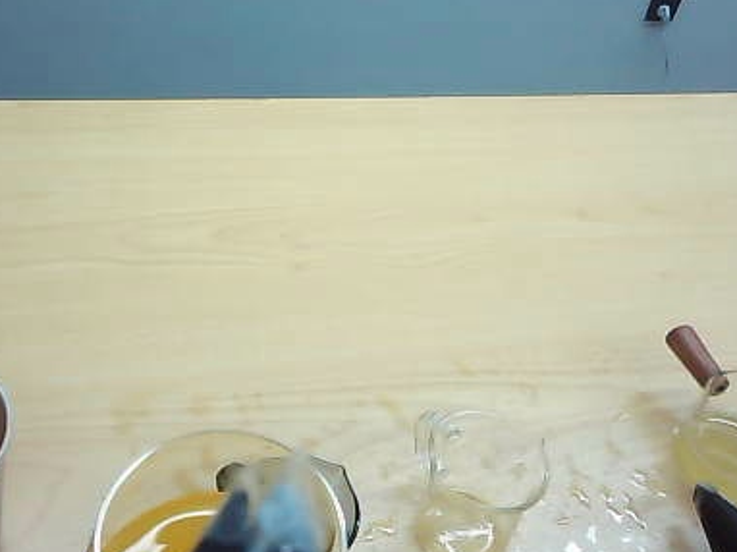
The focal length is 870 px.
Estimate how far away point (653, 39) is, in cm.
235.1
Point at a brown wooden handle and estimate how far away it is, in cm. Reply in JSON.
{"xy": [683, 340], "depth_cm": 55.2}
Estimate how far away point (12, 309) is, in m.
0.541
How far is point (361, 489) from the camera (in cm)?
47.5
